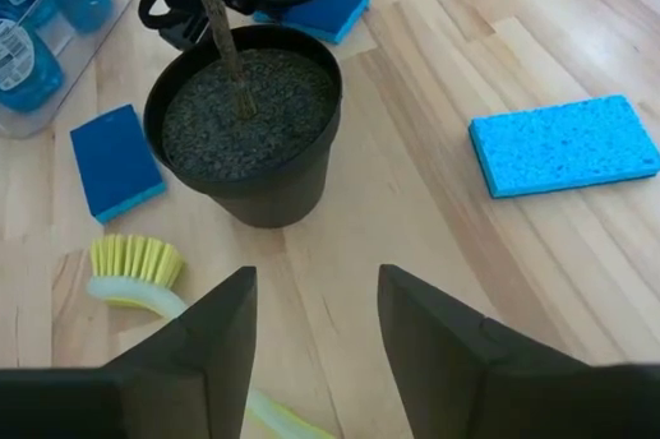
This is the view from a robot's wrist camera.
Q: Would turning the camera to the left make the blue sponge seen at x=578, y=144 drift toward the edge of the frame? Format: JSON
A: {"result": "yes"}
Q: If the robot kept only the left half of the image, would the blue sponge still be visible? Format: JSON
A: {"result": "no"}
